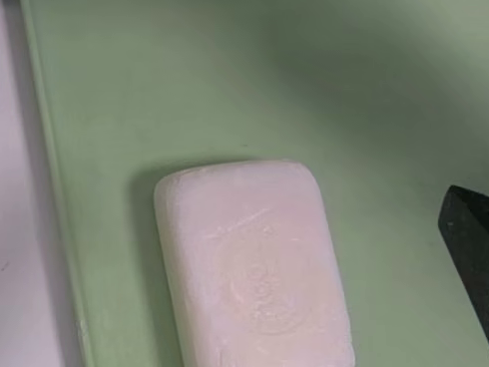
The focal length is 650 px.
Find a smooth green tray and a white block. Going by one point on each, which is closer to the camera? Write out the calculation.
Smooth green tray: at (414, 31), depth ~ 29.7 cm
White block: at (250, 260), depth ~ 23.0 cm
Comparison: 23.0 < 29.7
Closer: white block
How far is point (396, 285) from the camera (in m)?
0.268
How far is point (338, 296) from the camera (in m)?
0.234
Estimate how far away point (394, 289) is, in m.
0.268
